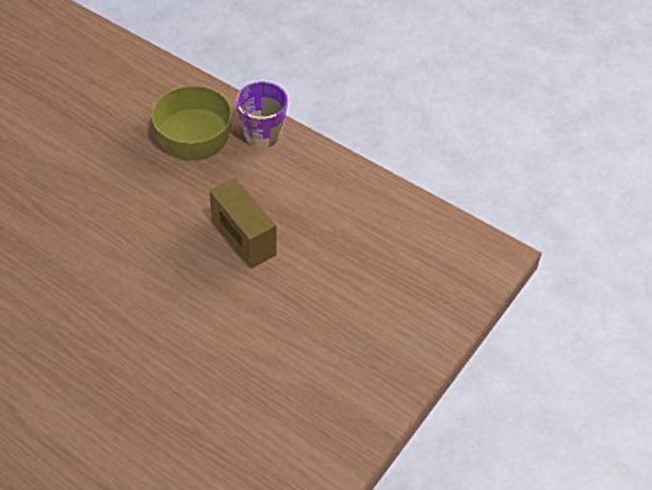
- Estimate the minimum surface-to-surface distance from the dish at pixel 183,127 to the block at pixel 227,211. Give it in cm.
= 7
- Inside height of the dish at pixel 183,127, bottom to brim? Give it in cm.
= 3
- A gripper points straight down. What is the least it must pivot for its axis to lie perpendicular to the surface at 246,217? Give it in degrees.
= 0
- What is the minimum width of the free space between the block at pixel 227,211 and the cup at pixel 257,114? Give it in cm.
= 7
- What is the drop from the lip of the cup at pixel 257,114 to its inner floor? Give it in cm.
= 5
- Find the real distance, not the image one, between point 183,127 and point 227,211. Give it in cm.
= 16
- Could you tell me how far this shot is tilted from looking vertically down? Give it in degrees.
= 38
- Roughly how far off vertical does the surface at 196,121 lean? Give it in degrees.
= 90
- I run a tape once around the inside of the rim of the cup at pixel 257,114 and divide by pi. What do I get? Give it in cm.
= 5
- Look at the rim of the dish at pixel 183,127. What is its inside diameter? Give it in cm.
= 8
